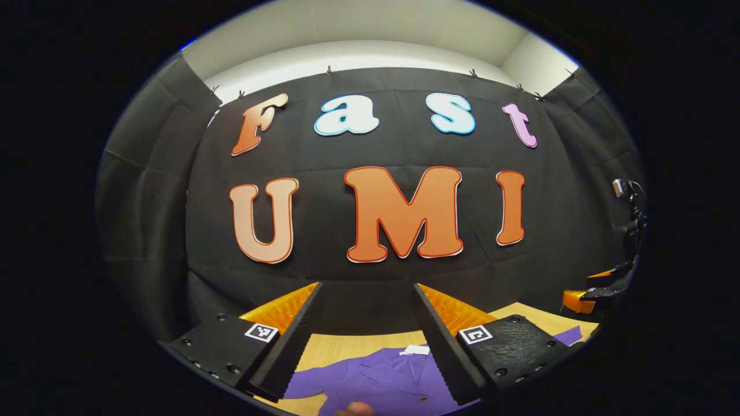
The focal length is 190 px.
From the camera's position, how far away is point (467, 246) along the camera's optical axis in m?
0.186

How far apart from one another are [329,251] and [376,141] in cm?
14.0

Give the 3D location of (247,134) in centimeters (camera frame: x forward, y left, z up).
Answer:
(19.2, 16.7, 12.0)

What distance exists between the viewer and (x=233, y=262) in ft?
0.593

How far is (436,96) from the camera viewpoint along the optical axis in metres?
0.201

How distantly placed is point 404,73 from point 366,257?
11.86 inches

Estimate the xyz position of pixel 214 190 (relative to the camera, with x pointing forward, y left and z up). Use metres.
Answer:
(0.186, 0.213, 0.031)

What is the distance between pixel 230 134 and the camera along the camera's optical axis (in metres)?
0.196

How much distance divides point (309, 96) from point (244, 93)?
16.3cm

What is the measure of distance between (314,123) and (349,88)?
83 millimetres

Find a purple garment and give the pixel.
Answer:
(381,378)

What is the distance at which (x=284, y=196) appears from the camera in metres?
0.176

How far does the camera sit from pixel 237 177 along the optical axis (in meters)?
0.186

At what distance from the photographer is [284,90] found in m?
0.206

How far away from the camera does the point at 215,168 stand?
0.620 ft
